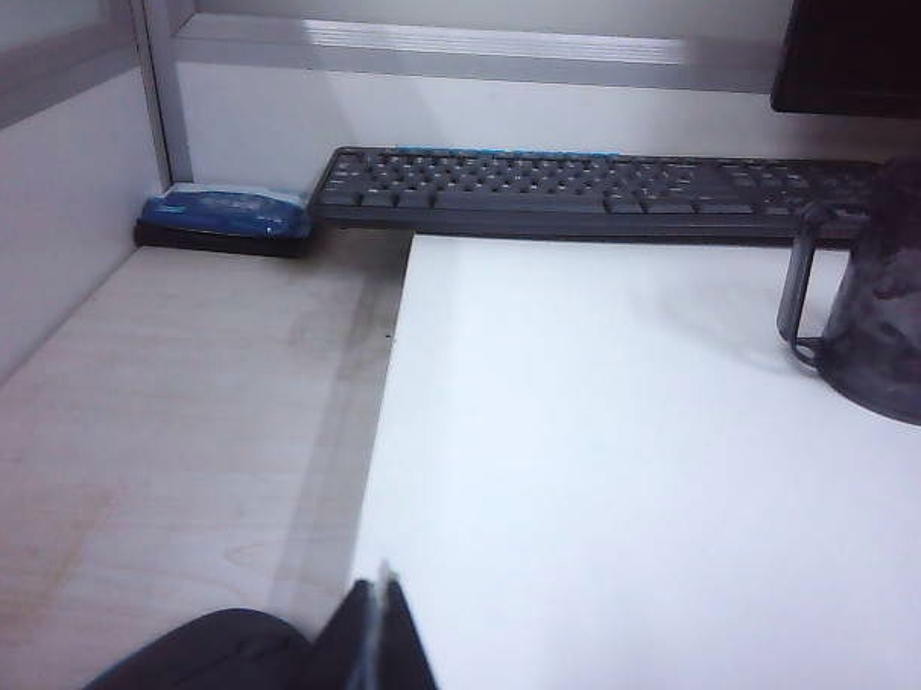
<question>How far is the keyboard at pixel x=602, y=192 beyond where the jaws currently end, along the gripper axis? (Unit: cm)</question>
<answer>39</answer>
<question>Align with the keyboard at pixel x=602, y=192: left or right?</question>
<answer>right</answer>
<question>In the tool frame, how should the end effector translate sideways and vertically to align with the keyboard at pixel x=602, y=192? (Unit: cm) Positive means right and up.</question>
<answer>11, -7</answer>
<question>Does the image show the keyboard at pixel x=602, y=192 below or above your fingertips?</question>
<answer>above</answer>
